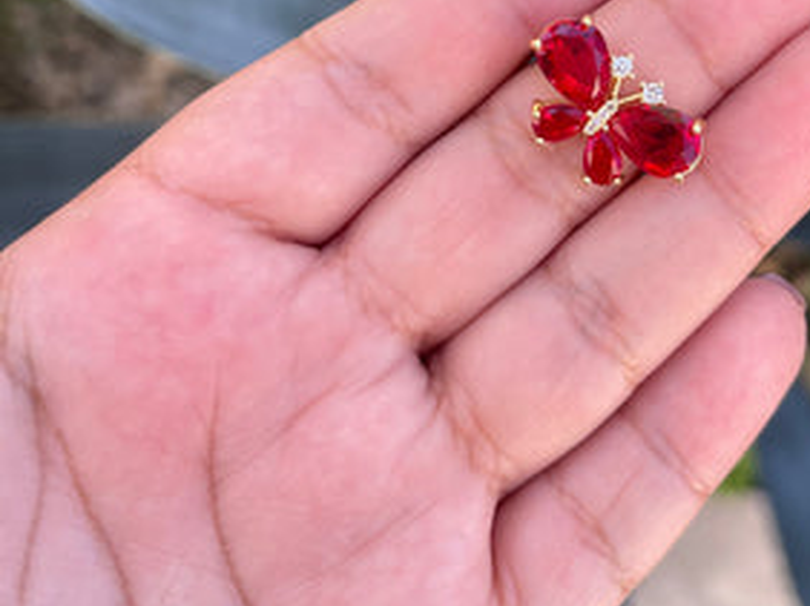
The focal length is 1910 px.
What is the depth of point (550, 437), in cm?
22.0
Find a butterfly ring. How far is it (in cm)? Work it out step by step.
Location: (610, 107)
Edge pixels: (535, 38), (685, 176)
Apparent size = √((685 - 535)² + (176 - 38)²) = 204 px
Actual size ≈ 2.3 cm
Distance = focal length × actual size / apparent size = 1910 × 2.3 / 204 = 21.5 cm
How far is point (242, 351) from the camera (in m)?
0.220
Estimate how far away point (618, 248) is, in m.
0.221
